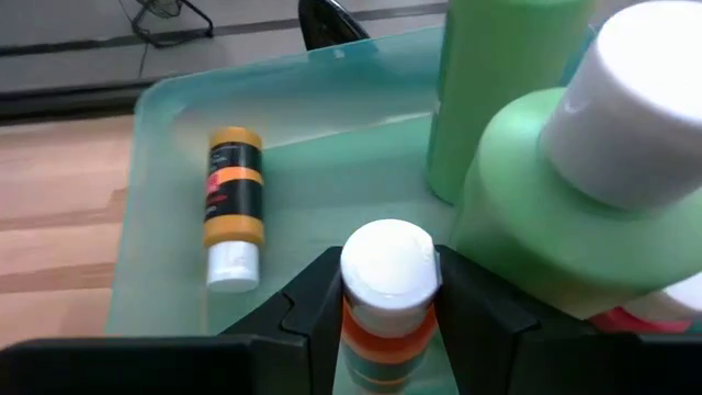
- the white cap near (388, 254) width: 2.4 centimetres.
